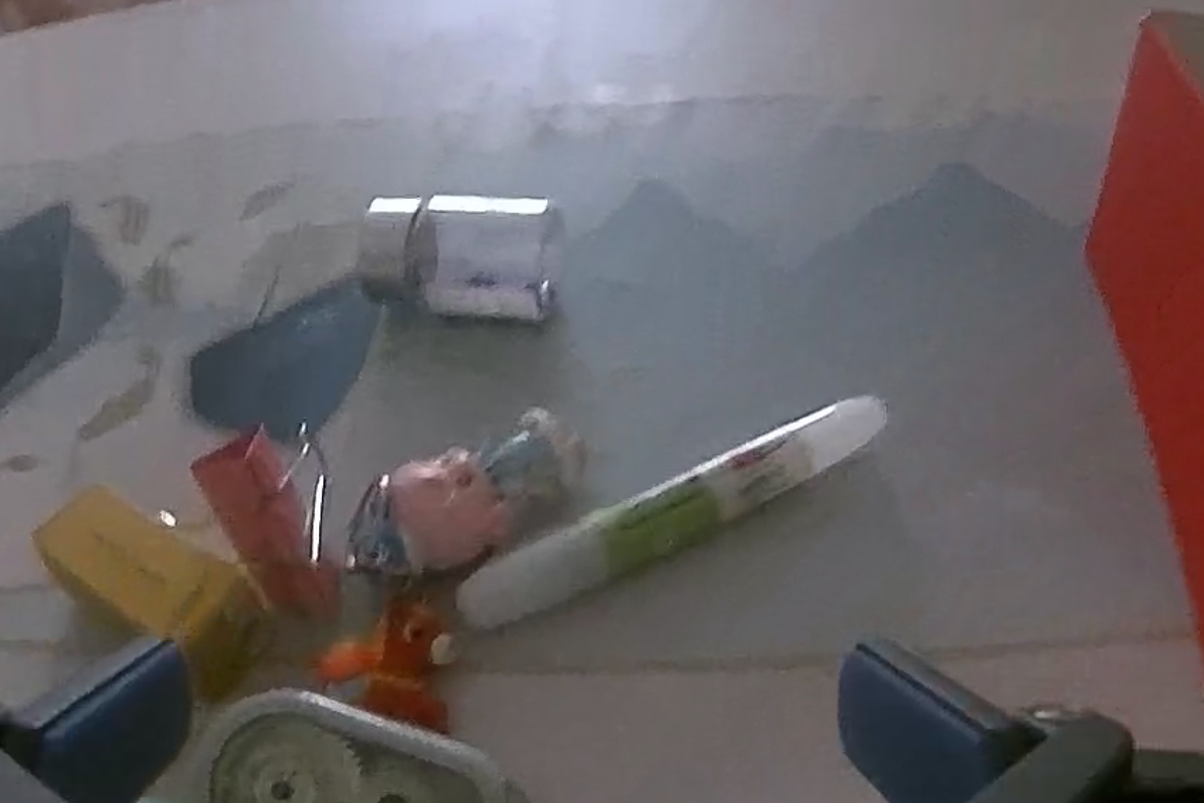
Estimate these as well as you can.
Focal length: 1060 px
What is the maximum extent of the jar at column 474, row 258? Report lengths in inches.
3
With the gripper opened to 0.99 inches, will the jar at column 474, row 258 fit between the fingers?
no
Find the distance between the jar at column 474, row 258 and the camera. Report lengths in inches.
14
